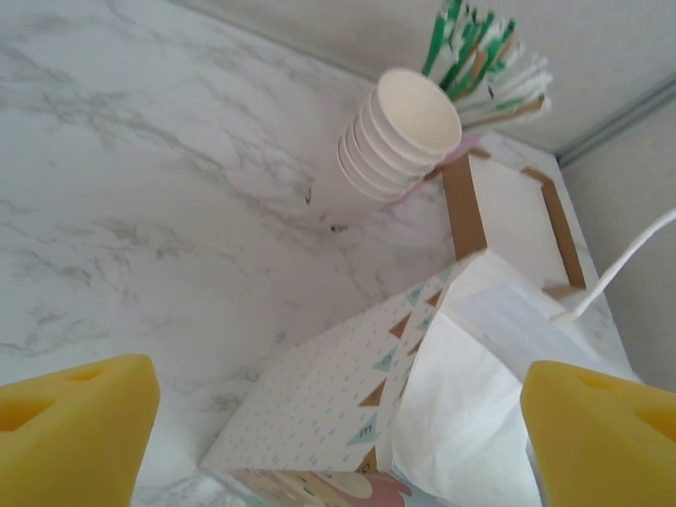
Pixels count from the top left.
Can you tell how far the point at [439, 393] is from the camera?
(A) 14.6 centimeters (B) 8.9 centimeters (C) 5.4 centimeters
A
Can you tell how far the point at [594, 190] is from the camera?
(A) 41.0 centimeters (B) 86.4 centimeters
B
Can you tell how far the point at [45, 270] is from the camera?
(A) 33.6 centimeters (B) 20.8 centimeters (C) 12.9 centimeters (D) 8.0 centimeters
A
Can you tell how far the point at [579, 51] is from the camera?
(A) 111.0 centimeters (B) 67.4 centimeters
B
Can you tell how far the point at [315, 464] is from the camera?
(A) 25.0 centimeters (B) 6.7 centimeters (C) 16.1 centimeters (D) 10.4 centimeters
C
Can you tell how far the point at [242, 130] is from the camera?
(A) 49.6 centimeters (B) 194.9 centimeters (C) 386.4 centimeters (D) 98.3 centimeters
A
